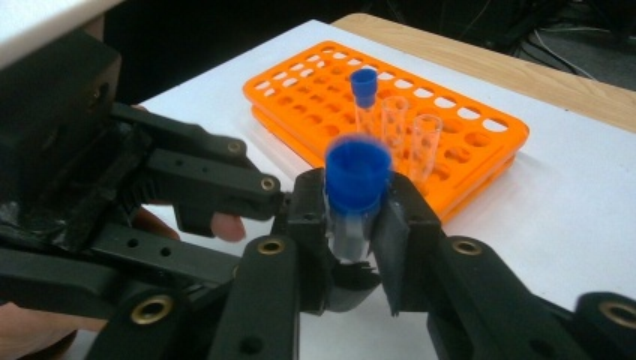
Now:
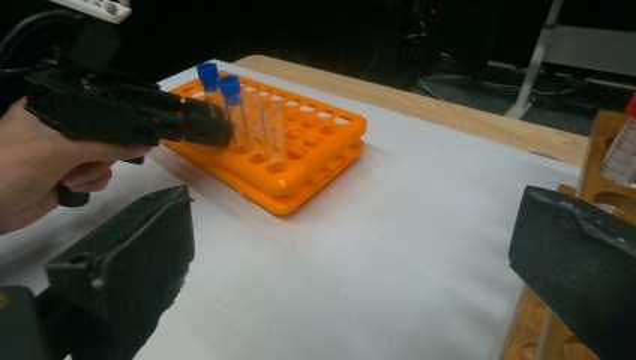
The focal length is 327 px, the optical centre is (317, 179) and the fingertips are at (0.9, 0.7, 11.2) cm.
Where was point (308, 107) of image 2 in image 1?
[445, 100]
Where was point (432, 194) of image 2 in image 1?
[615, 237]
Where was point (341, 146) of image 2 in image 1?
[497, 163]
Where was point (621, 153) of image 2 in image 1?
out of view
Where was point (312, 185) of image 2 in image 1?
[454, 210]
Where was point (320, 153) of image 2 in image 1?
[471, 174]
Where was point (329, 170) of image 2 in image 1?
[473, 191]
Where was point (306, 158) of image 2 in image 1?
[455, 179]
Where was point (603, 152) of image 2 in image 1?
out of view
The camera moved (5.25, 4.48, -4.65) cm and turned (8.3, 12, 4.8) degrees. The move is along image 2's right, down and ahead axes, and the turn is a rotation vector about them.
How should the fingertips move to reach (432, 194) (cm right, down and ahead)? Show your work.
Match in image 1: (615, 237)
Lens distortion: small
With the camera's turn undone = (615, 237) rotated by (-8.3, -12, -4.8) degrees = (519, 255)
Parallax in x = 519 - 432 = 87 px
Pixels from centre = 519 - 317 = 202 px
Depth = (focal length * move right - pixels from centre * move ahead) / parallax = (327 * 5.25 - 202 * (-4.65)) / 87 = (1716.75 - (-939.3)) / 87 = 2656.05 / 87 = 30.5 cm
Right of the camera = (x - centre x) * depth / focal length = (432 - 317) * 30.5 / 327 = 10.7 cm
Down from the camera = (y - centre y) * depth / focal length = (194 - 179) * 30.5 / 327 = 1.4 cm
Offset = (right, down, depth) - fingertips = (10.7, 1.4, 30.5) - (0.9, 0.7, 11.2) = (9.8, 0.7, 19.3) cm
Between the fingers? no
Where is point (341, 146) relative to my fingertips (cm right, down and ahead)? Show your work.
Match in image 1: (497, 163)
Lens distortion: small
With the camera's turn undone = (497, 163) rotated by (-8.3, -12, -4.8) degrees = (416, 199)
Parallax in x = 416 - 341 = 75 px
Pixels from centre = 416 - 317 = 99 px
Depth = (focal length * move right - pixels from centre * move ahead) / parallax = (327 * 5.25 - 99 * (-4.65)) / 75 = (1716.75 - (-460.35)) / 75 = 2177.1 / 75 = 29.0 cm
Right of the camera = (x - centre x) * depth / focal length = (341 - 317) * 29.0 / 327 = 2.1 cm
Down from the camera = (y - centre y) * depth / focal length = (146 - 179) * 29.0 / 327 = -2.9 cm
Offset = (right, down, depth) - fingertips = (2.1, -2.9, 29.0) - (0.9, 0.7, 11.2) = (1.2, -3.6, 17.8) cm
Between the fingers? no
